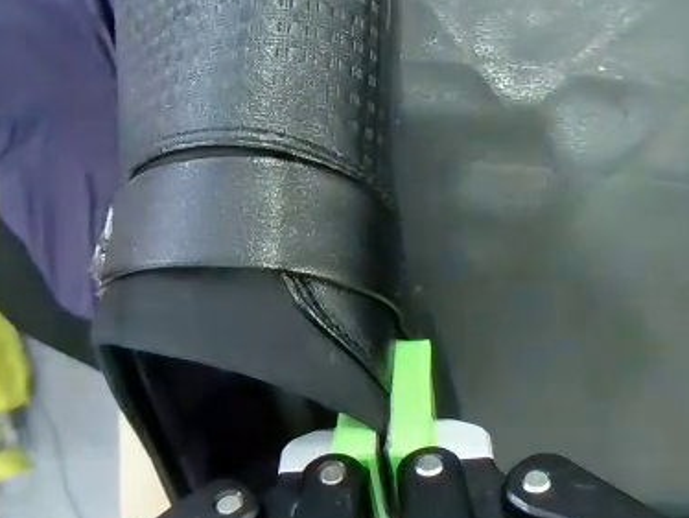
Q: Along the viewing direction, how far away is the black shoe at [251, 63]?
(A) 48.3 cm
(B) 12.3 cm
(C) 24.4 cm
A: B
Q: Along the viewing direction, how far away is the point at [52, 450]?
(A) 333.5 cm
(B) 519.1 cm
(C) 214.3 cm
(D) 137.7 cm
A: D
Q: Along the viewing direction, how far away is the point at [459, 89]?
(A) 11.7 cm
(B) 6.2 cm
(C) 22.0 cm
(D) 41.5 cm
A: C
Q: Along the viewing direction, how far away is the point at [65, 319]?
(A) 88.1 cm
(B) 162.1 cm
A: A
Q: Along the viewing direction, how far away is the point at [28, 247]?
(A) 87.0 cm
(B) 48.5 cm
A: A
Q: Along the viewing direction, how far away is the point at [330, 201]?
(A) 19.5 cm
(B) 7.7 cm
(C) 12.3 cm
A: C
